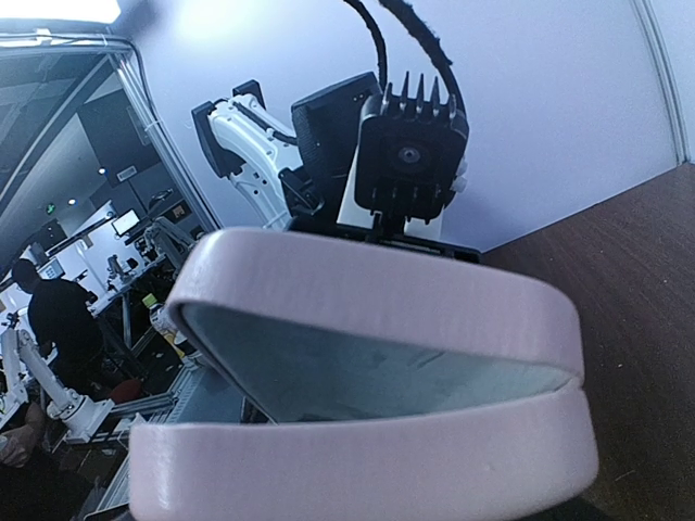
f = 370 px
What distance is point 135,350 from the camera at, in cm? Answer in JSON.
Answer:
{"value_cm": 304.6}
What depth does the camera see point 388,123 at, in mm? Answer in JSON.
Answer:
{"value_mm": 111}
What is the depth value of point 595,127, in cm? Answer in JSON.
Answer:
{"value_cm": 58.6}
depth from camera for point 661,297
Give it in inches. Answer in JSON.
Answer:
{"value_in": 13.5}
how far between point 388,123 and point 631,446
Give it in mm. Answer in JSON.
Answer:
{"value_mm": 343}
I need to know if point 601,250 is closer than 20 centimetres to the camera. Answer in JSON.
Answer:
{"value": false}
